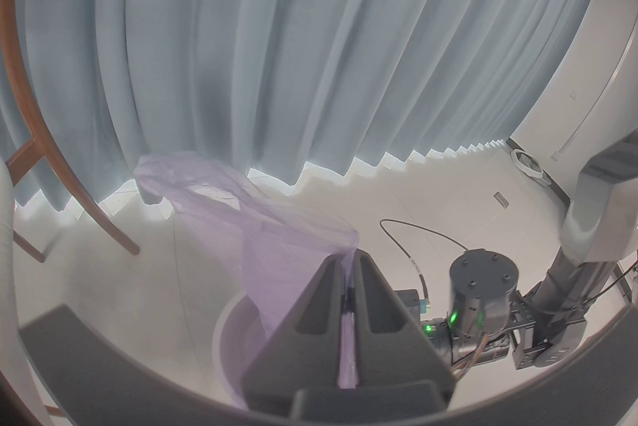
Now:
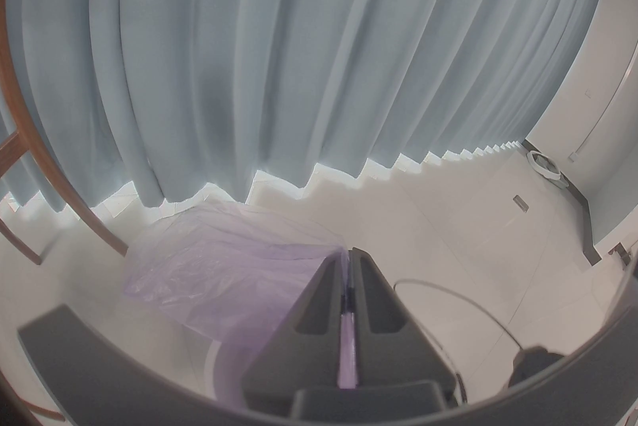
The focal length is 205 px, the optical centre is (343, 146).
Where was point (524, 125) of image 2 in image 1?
[508, 124]
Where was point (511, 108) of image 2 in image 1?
[495, 109]
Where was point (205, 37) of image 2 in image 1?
[205, 46]
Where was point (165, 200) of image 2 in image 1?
[164, 197]
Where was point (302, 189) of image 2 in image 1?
[293, 186]
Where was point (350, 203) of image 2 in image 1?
[337, 199]
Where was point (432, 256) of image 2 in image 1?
[414, 248]
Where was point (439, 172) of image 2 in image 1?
[424, 170]
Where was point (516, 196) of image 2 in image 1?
[497, 193]
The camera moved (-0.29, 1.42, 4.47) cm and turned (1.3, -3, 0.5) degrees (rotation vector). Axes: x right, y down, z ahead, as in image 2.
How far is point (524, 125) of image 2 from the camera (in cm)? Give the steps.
Same point in image 1: (508, 124)
Lens distortion: too large to triangulate
Depth by eye ≈ 148.5 cm
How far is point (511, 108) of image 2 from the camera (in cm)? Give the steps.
Same point in image 1: (495, 109)
Lens distortion: too large to triangulate
Depth by eye ≈ 108.0 cm
